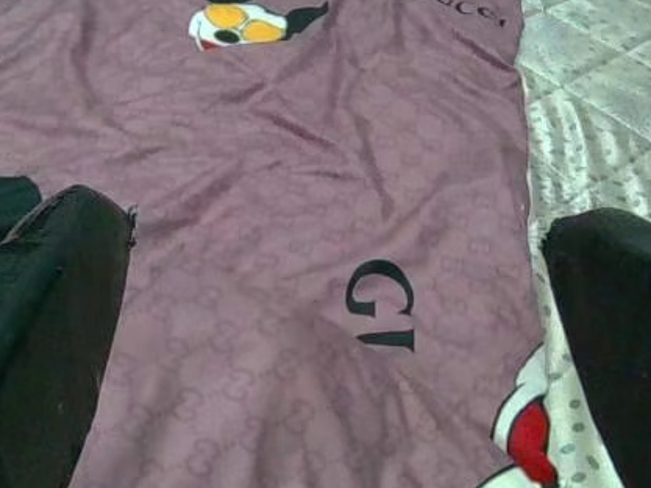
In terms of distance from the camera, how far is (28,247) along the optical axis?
7.4 centimetres

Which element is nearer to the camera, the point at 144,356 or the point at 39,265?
the point at 39,265

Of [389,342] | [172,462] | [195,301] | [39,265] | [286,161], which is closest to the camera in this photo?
[39,265]

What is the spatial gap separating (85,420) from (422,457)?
11.04 inches

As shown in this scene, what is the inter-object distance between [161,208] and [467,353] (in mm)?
221

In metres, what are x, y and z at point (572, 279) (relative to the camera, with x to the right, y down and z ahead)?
(0.037, 0.005, 0.099)

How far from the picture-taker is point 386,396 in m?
0.346

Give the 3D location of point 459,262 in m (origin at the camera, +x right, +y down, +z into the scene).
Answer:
(0.086, 0.012, 0.421)

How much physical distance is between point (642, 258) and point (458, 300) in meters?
0.328

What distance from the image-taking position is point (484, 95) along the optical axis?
545 mm

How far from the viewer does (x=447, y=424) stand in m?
0.353

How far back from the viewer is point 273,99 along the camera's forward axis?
0.520m

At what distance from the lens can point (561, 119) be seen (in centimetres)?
56.5

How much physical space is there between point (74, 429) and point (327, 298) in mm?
321

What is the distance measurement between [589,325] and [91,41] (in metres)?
0.561

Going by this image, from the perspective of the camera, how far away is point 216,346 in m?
0.305

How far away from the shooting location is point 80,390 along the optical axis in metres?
0.080

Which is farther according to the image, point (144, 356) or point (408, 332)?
point (408, 332)

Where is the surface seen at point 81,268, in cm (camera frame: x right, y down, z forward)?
(-3.1, 0.3, 7.9)

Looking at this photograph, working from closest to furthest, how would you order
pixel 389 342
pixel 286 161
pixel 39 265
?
pixel 39 265
pixel 389 342
pixel 286 161

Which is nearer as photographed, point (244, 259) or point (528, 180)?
point (244, 259)

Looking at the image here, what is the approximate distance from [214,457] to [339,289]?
14.8 centimetres

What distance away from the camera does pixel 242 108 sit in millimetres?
511
